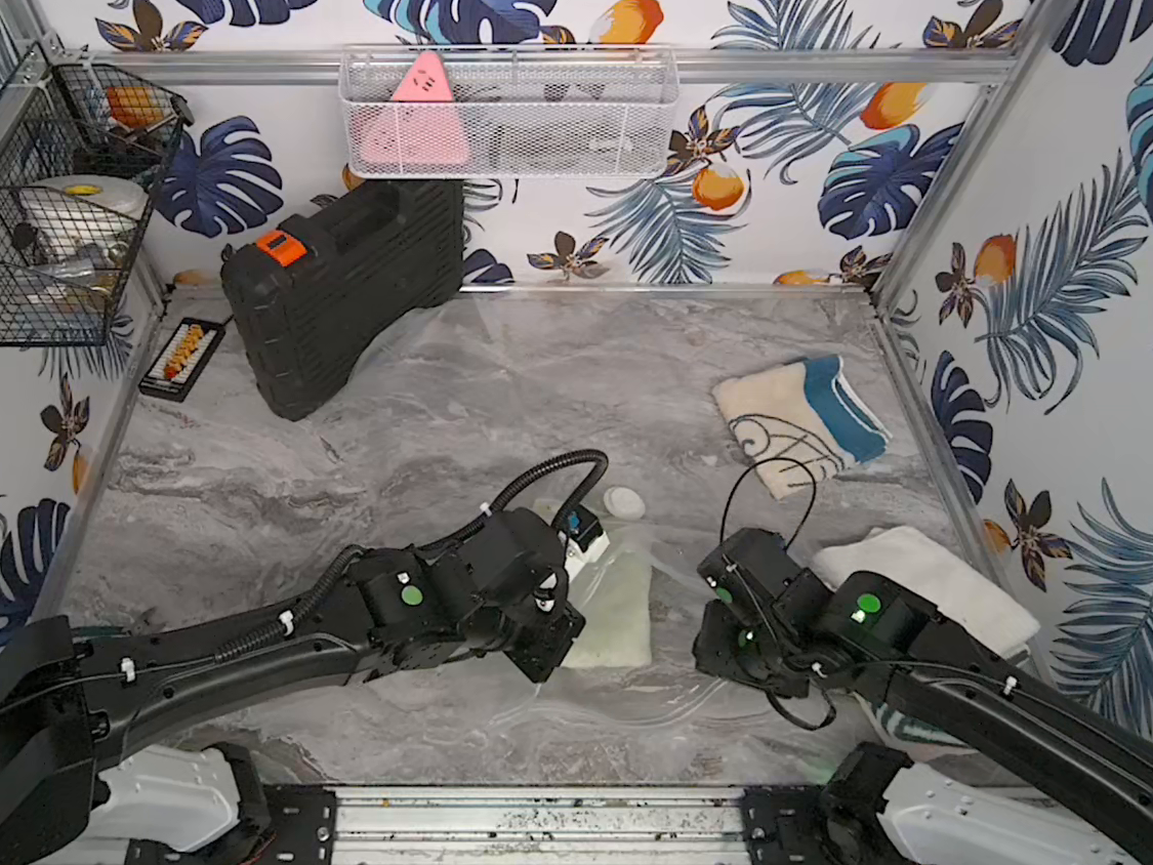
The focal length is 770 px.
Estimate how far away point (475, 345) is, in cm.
116.4
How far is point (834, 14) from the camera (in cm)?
91.7
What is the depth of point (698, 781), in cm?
79.6
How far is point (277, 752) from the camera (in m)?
0.81
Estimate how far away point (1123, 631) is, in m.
0.80
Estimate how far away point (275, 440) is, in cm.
106.1
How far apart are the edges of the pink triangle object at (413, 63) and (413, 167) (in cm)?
11.9
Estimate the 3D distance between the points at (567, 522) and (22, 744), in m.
0.41
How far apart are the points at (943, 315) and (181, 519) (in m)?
1.11
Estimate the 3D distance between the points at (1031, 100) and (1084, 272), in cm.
24.9
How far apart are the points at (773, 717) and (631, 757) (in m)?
0.16
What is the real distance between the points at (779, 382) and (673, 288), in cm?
28.5
